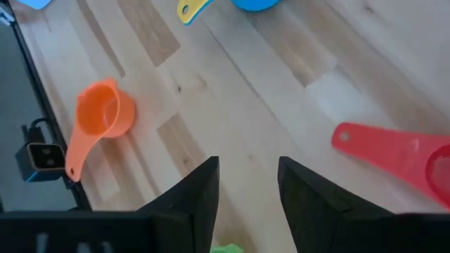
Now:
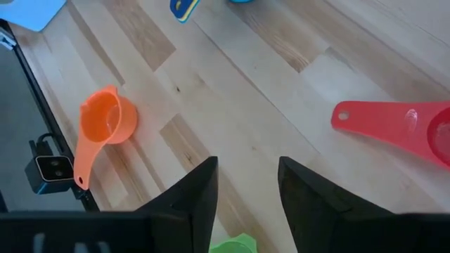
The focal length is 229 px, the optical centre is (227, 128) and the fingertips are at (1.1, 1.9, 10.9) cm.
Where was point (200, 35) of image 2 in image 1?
[206, 34]
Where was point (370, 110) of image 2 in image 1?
[370, 135]
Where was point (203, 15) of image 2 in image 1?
[212, 14]
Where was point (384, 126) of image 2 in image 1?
[383, 153]
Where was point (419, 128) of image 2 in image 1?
[418, 160]
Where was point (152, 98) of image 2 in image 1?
[152, 95]
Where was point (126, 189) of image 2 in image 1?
[119, 185]
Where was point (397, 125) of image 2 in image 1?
[396, 154]
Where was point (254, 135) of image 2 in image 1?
[251, 144]
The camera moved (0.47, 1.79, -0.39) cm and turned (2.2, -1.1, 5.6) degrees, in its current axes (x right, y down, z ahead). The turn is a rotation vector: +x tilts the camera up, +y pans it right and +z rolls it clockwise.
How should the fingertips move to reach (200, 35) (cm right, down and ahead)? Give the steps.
In image 1: (206, 34)
Lens distortion: small
Corrected for the turn = (206, 34) rotated by (-2.2, 1.1, -5.6) degrees = (202, 47)
Shift in y = 47 − 35 = 12 px
Pixels from centre = 47 − 128 = -81 px
Depth = (focal length × move down − pixels from centre × move ahead) / shift = (229 × 1.79 − (-81) × (-0.39)) / 12 = (409.91 − 31.59) / 12 = 378.32 / 12 = 31.5 cm
Right of the camera ≈ -3.9 cm
Down from the camera ≈ -12.9 cm
From the fingertips = (right, down, depth) − fingertips = (-3.9, -12.9, 31.5) − (1.1, 1.9, 10.9) = (-5.0, -14.8, 20.6) cm
Between the fingers? no
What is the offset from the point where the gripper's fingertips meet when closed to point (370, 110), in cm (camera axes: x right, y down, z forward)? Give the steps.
In image 1: (370, 135)
Lens distortion: small
Corrected for the turn = (370, 135) rotated by (-2.2, 1.1, -5.6) degrees = (377, 130)
Shift in y = 130 − 110 = 20 px
Pixels from centre = 130 − 128 = 2 px
Depth = (focal length × move down − pixels from centre × move ahead) / shift = (229 × 1.79 − 2 × (-0.39)) / 20 = (409.91 − (-0.78)) / 20 = 410.69 / 20 = 20.5 cm
Right of the camera = (x − centre x) × depth / focal length = (370 − 227) × 20.5 / 229 = 12.8 cm
Down from the camera = (y − centre y) × depth / focal length = (110 − 128) × 20.5 / 229 = -1.6 cm
From the fingertips = (right, down, depth) − fingertips = (12.8, -1.6, 20.5) − (1.1, 1.9, 10.9) = (11.7, -3.5, 9.6) cm
Between the fingers? no
